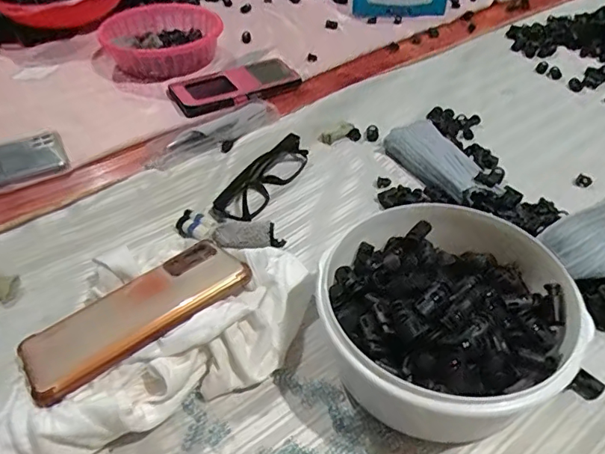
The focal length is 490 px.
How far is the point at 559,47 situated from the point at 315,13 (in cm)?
40.0

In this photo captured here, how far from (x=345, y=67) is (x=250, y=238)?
41.0cm

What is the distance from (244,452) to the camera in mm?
313

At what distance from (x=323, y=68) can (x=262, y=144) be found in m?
0.29

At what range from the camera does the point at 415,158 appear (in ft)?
1.69

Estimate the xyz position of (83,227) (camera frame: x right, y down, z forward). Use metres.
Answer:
(-0.215, 0.001, 0.477)

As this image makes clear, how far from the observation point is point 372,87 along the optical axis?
66.6 centimetres

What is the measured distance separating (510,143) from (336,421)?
15.48 inches

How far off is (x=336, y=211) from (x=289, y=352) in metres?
0.17

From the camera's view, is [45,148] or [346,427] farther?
[45,148]

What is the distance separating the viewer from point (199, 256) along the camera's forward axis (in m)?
0.39

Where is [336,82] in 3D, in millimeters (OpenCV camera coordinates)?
(49, -210, 719)

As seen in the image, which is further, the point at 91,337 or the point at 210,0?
the point at 210,0

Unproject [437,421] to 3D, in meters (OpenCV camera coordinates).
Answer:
(0.088, 0.126, 0.319)

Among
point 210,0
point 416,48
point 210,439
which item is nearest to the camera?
point 210,439

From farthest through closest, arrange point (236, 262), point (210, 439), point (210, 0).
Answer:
1. point (210, 0)
2. point (236, 262)
3. point (210, 439)

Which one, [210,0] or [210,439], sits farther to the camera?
[210,0]

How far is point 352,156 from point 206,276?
25.5 cm

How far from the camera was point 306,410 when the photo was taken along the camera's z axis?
333 mm

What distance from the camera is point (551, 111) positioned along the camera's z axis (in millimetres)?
621

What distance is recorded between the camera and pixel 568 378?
27.1 cm

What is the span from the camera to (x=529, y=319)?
30.8cm

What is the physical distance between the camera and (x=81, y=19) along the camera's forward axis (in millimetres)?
873
